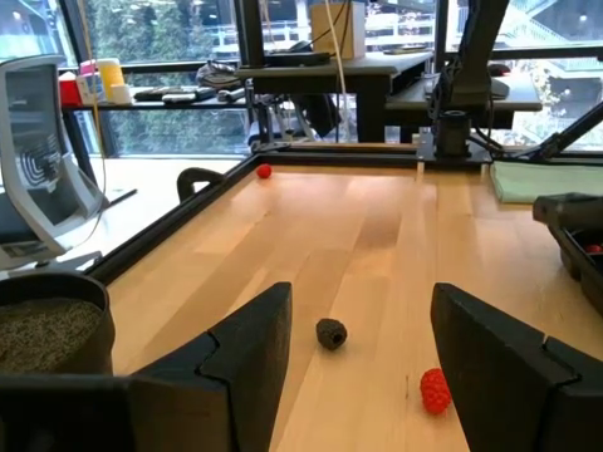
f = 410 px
To line up with the plant pot at pixel (18, 329), the gripper must shift left.
Looking down the gripper's axis, the fingertips are behind the plant pot at pixel (18, 329) by 110 mm.
